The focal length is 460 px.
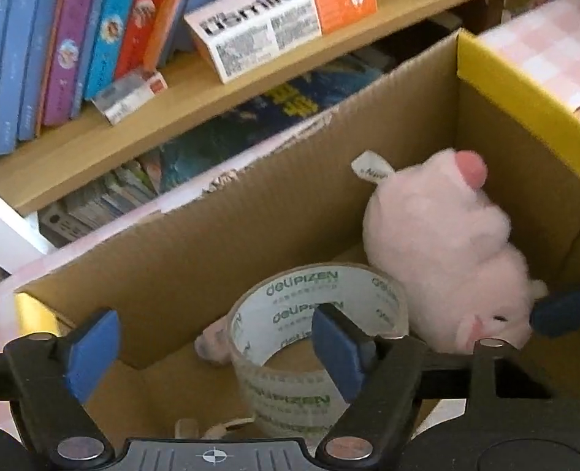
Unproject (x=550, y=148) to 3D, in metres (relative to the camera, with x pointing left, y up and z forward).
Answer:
(-0.117, 0.035, 0.177)

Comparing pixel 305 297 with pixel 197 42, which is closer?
pixel 305 297

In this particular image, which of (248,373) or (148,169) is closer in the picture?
(248,373)

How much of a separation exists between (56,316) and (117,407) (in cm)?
5.2

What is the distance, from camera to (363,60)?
1.551ft

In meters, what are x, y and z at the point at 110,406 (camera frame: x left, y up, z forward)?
(0.078, -0.079, 0.184)

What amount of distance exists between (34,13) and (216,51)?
0.455 ft

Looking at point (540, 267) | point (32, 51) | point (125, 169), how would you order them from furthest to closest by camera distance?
1. point (125, 169)
2. point (32, 51)
3. point (540, 267)

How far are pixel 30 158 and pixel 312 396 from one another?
296mm

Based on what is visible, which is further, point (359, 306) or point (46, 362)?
point (359, 306)

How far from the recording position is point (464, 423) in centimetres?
6.7

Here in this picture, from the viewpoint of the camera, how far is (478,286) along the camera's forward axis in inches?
7.62

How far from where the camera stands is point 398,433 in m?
0.07

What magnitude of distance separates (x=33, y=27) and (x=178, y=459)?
0.33 meters

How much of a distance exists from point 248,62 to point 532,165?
21.1cm

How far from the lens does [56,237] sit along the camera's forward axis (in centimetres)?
37.4

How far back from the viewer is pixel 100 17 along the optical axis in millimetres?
288

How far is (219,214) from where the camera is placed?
7.52 inches

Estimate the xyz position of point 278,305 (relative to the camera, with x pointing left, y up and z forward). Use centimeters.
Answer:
(0.6, -3.6, 23.3)

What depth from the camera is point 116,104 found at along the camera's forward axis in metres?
0.31

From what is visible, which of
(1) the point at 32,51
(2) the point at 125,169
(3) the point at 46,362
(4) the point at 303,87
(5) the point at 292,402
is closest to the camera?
(3) the point at 46,362

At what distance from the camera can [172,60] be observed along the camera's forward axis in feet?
1.12

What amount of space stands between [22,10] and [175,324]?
244mm
